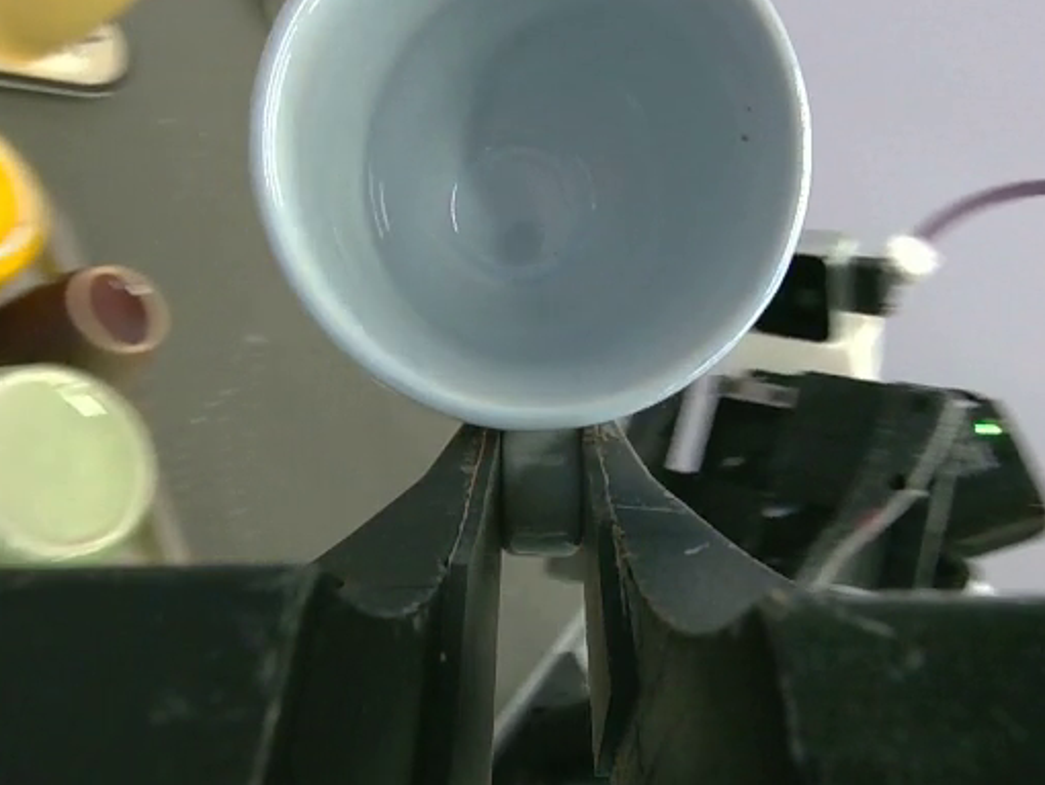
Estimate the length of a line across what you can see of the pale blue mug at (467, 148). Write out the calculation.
Physical size ≈ 8.1 cm
Edge pixels: (253, 148), (808, 148)
Size in pixels = 808 − 253 = 555 px
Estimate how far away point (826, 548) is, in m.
0.26
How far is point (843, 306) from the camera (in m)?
0.33
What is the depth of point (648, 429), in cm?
32.2
